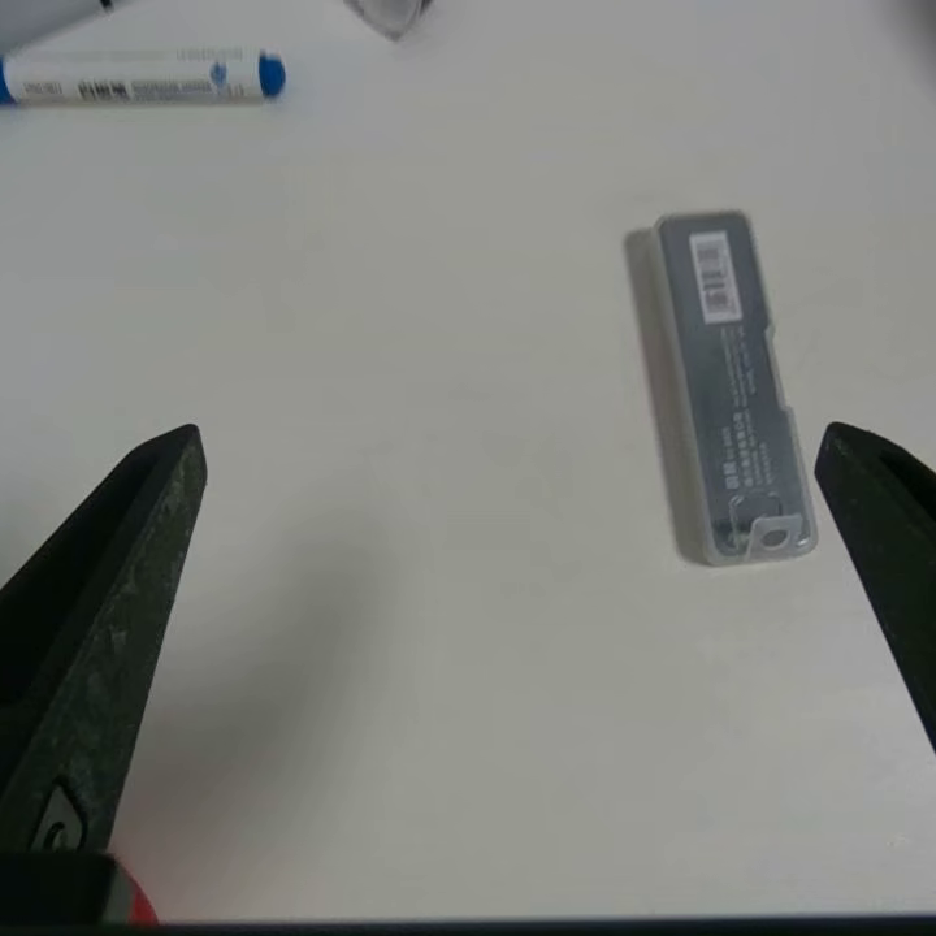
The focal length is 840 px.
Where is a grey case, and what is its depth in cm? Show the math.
Pixel: (722, 390)
Edge pixels: (696, 214), (764, 559)
Span in the image = √((764 − 696)² + (559 − 214)²) = 352 px
Physical span ≈ 12.4 cm
Depth = focal length × physical span ÷ span in the image = 840 × 12.4 ÷ 352 = 29.6 cm
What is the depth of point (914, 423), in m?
0.299
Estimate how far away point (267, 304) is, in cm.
31.9
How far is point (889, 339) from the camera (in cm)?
30.7
